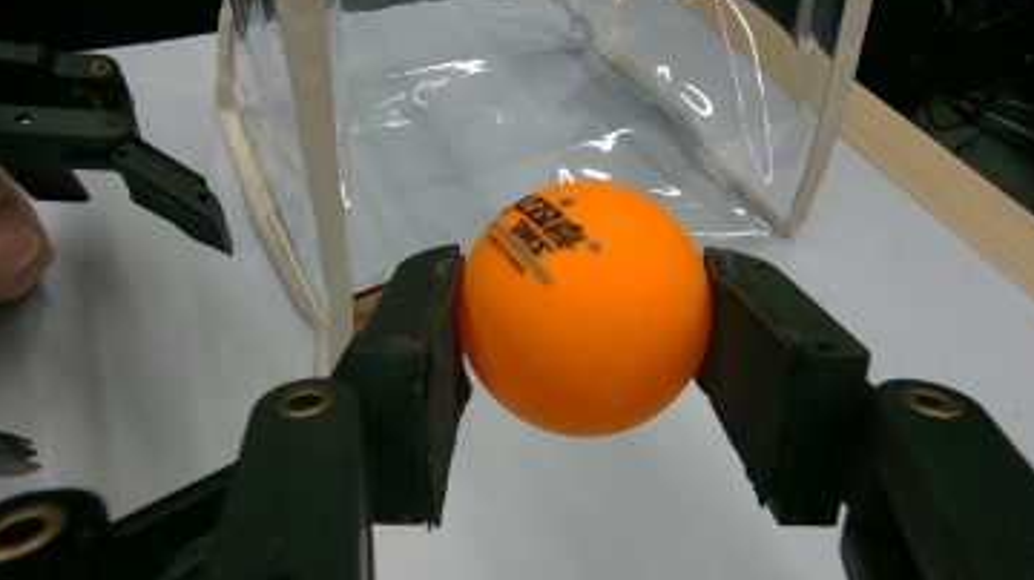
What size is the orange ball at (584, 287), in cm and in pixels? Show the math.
True size: about 3.2 cm
Opposite edges: (584, 182), (584, 435)
Size in the image = 435 - 182 = 253 px
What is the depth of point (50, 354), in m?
0.248
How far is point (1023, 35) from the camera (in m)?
1.584
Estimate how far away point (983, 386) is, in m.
0.286
